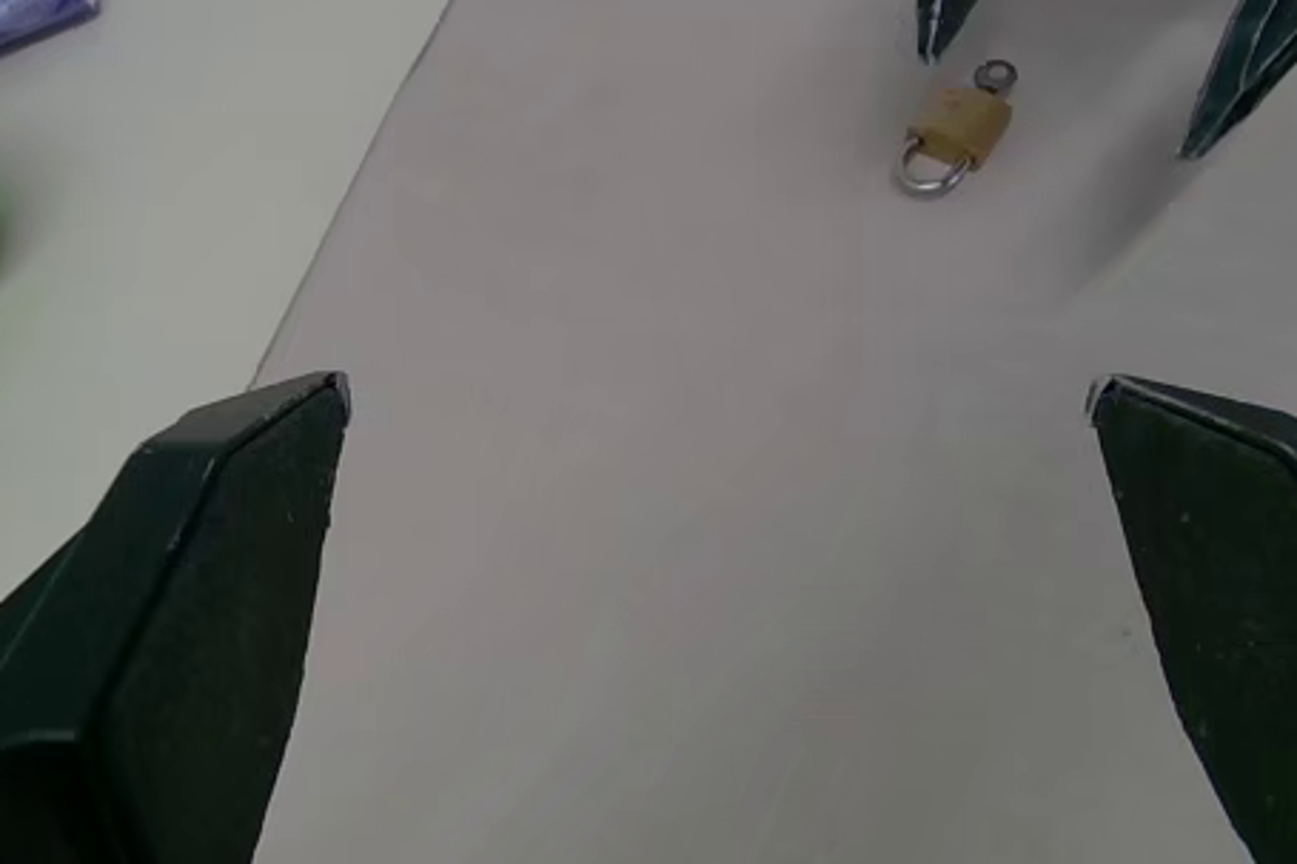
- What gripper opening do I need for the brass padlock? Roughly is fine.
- approximately 20 mm
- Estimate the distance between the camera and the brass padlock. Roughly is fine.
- approximately 292 mm
